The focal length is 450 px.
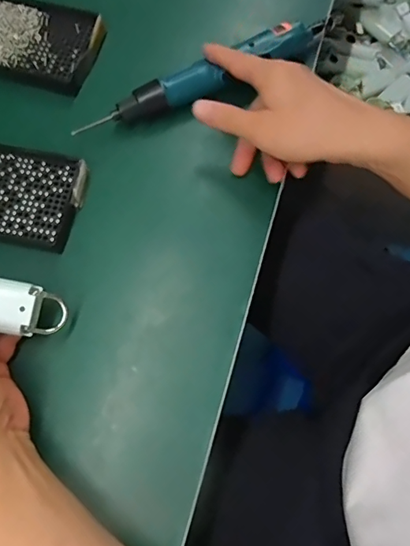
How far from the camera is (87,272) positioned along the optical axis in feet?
1.321

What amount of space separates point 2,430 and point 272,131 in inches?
11.75

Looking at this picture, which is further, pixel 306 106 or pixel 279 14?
pixel 279 14

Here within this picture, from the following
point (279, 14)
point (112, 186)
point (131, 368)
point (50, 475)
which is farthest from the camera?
point (279, 14)

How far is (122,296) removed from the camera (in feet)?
1.319

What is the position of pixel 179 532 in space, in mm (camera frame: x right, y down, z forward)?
(-20, 197, 351)

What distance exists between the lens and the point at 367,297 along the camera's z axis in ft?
1.745

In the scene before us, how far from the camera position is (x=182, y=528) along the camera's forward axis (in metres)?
0.352

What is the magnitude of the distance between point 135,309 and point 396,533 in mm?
251

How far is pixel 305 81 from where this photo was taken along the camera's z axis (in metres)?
0.351

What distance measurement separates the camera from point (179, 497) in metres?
0.358

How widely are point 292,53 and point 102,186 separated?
23.2 centimetres

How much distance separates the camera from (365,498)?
352 mm

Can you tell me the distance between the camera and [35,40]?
449mm

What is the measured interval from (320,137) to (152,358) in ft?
0.746

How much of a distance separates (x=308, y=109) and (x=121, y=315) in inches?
9.06

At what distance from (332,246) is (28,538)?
410 mm

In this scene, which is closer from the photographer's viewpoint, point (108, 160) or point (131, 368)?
point (131, 368)

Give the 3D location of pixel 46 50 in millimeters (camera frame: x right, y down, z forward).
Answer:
(-165, -232, 448)

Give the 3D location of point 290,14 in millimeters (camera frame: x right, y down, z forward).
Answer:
(96, -292, 501)

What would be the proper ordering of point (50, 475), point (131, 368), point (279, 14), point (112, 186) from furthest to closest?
point (279, 14), point (112, 186), point (131, 368), point (50, 475)

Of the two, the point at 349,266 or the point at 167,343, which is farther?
the point at 349,266

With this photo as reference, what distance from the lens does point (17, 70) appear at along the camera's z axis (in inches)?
17.26
